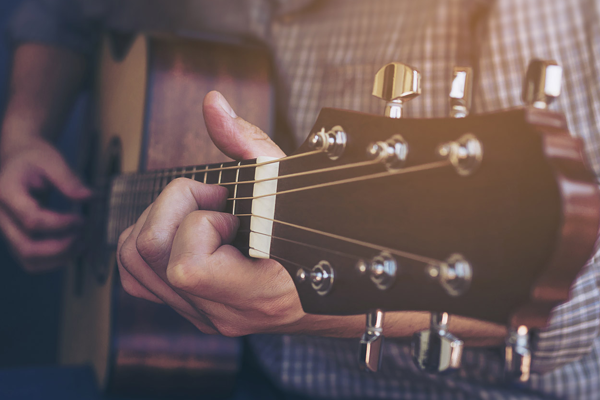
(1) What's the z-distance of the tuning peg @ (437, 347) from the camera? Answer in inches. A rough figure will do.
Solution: 12
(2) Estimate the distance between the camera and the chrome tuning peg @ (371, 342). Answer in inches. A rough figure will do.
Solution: 13
